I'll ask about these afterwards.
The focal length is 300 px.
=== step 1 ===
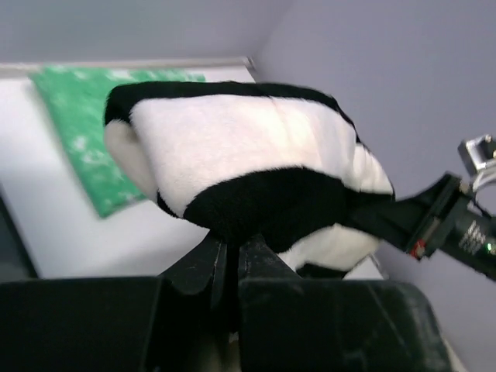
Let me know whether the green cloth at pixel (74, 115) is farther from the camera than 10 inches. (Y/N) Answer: Y
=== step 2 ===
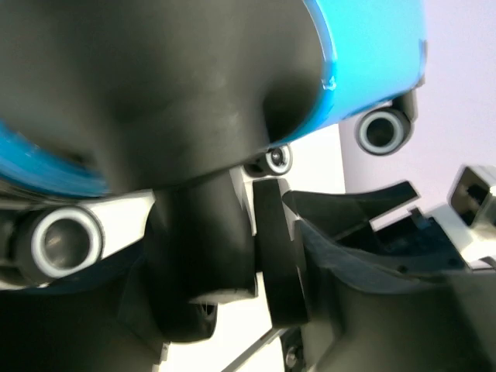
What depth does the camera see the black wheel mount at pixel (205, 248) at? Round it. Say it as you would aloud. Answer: three inches
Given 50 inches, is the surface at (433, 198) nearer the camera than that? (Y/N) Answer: Y
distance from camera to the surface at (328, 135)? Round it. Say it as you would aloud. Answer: twenty-seven inches
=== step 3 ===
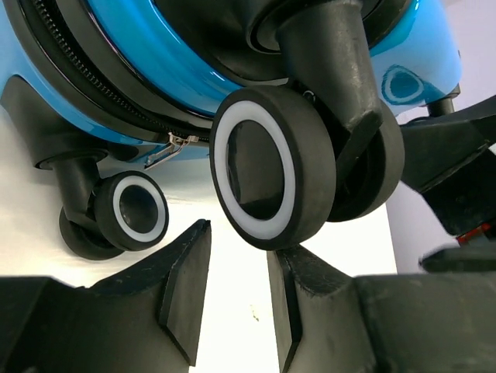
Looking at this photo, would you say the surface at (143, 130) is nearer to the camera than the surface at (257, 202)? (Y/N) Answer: N
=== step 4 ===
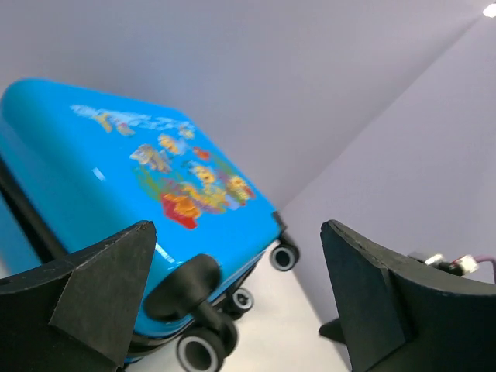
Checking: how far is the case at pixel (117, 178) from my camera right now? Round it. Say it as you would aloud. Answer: fourteen inches
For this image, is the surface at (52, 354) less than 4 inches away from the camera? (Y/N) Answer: Y
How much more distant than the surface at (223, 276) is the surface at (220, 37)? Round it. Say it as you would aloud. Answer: eleven inches
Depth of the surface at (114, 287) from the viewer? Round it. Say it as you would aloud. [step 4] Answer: four inches
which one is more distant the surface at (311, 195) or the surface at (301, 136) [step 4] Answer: the surface at (311, 195)
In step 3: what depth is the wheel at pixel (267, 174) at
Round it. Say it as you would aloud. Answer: four inches
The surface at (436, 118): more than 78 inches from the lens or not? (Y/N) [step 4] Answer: N
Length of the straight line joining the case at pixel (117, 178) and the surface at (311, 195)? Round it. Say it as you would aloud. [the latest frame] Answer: thirty-three inches
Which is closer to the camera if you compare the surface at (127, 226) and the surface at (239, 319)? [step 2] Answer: the surface at (127, 226)
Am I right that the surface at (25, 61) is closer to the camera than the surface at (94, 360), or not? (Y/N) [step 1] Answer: N
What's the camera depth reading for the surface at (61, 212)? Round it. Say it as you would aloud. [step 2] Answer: eight inches
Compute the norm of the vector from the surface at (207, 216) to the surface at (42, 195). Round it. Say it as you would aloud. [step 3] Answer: six inches
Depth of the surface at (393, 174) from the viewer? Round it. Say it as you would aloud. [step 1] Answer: twenty-seven inches
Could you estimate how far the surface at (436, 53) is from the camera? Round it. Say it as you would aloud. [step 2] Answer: twenty-five inches
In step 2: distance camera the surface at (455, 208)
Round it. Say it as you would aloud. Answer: ten inches
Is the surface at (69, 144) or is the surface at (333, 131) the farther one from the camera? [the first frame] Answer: the surface at (69, 144)
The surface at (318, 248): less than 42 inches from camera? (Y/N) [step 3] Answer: Y
